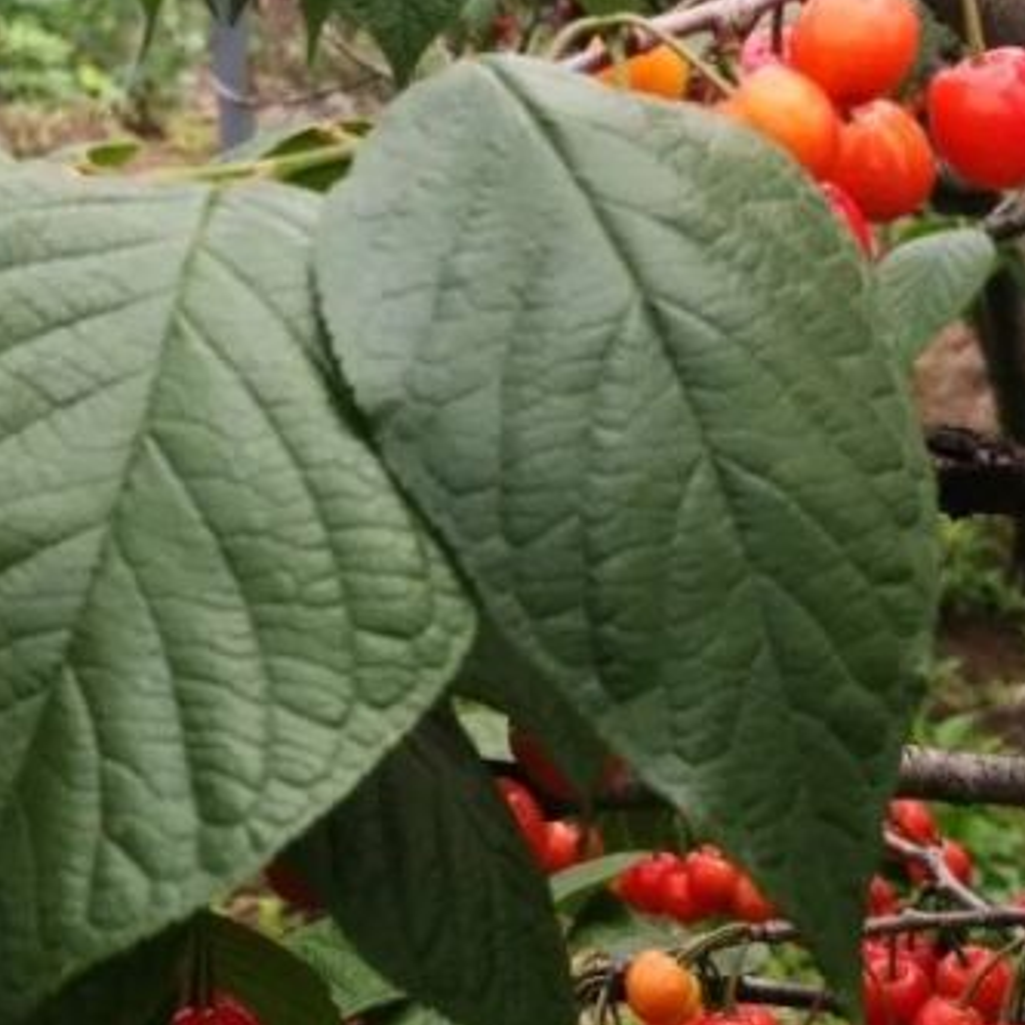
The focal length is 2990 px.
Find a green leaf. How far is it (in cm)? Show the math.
Position in the image: (657, 447)
Edge pixels: (454, 72), (854, 964)
Size in the image = √((854 - 454)² + (964 - 72)²) = 978 px
Real size ≈ 8.2 cm
Depth = focal length × real size / size in the image = 2990 × 8.2 / 978 = 25.1 cm
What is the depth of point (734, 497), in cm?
25.2
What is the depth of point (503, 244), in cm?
26.1
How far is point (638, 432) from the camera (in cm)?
25.1
